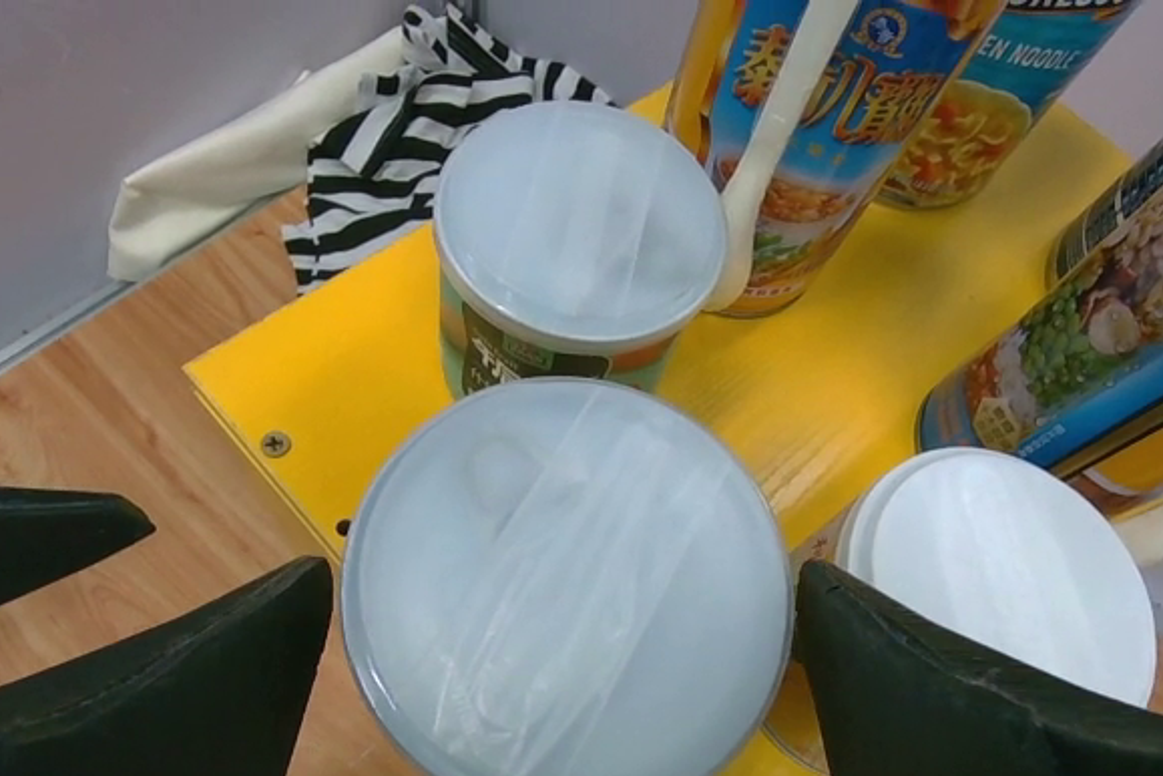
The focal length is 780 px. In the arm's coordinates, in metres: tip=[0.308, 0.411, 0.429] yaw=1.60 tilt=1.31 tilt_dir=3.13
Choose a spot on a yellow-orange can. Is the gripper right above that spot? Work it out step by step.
Yellow-orange can: at (902, 49)
Spot straight below the gripper: (560, 580)
Error right in the picture ≈ 0.066 m
Error up in the picture ≈ 0.107 m
Picture right, in the arm's axes = (cos(yaw), sin(yaw)) = (cos(1.60), sin(1.60)) = (-0.029, 1.000)
Picture up, in the arm's axes = (-sin(yaw), cos(yaw)) = (-1.000, -0.029)
Move = error right × picture right + error up × picture up = 0.066 × (-0.029, 1.000) + 0.107 × (-1.000, -0.029) = (-0.109, 0.063) m
Goal = tip + move = (0.308, 0.411) + (-0.109, 0.063) = (0.199, 0.474) m
Length of the move = √((-0.109)² + 0.063²) = 0.126 m
Lined up (within 0.02 m)? 0.126 ≥ 0.02, so no
